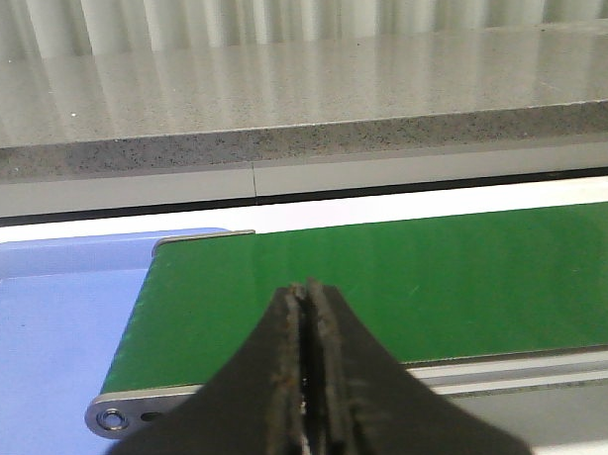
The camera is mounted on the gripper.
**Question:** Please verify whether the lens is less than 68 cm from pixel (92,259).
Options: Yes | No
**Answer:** Yes

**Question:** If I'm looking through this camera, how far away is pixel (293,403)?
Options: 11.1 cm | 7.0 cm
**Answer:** 7.0 cm

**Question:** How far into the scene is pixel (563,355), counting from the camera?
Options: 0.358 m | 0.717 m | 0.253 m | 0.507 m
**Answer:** 0.253 m

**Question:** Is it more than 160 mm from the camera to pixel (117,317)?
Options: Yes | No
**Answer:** Yes

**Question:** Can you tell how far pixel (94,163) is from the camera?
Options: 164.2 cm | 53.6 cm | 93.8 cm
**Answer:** 53.6 cm

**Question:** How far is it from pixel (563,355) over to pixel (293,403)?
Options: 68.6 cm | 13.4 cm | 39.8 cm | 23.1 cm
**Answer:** 23.1 cm

